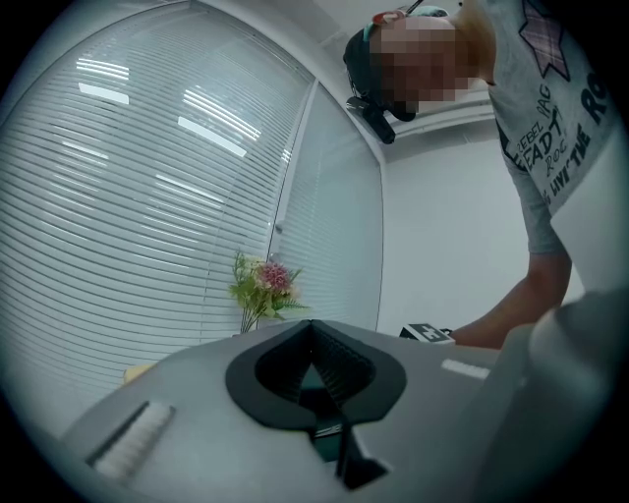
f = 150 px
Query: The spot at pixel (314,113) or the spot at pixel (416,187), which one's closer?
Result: It looks like the spot at pixel (314,113) is nearer.
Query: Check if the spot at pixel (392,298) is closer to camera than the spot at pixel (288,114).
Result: no
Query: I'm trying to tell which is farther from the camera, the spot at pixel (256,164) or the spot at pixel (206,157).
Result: My answer is the spot at pixel (256,164).
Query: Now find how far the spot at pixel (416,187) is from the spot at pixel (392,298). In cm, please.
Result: It's about 123.0 centimetres.
